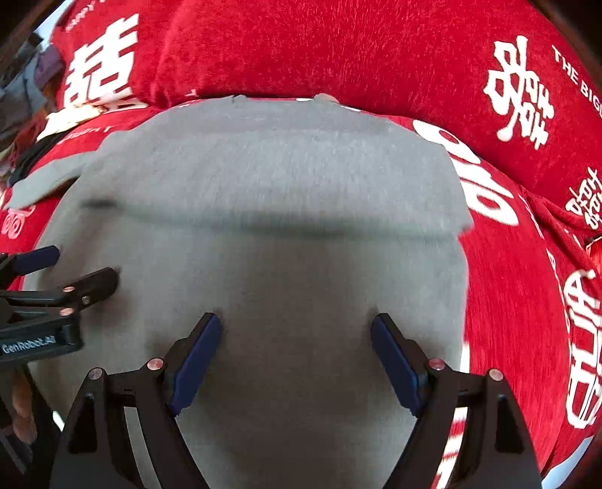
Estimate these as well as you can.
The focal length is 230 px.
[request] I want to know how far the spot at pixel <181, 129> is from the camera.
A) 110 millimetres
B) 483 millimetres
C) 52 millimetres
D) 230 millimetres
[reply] D
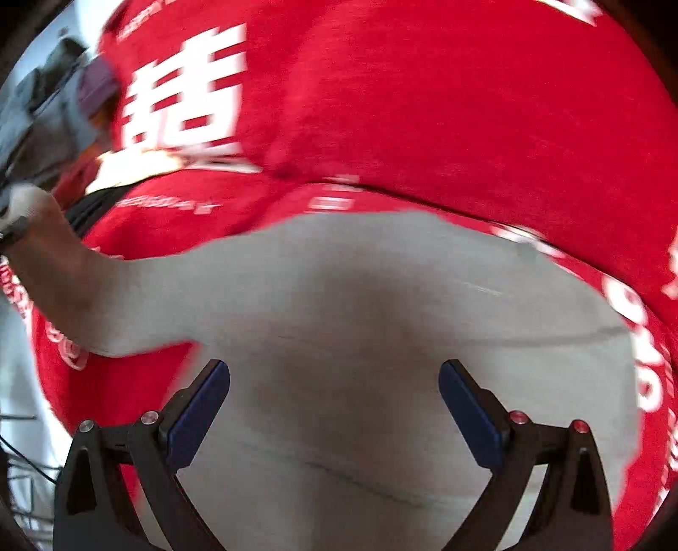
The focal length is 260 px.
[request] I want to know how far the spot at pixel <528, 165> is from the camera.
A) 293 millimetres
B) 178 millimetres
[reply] B
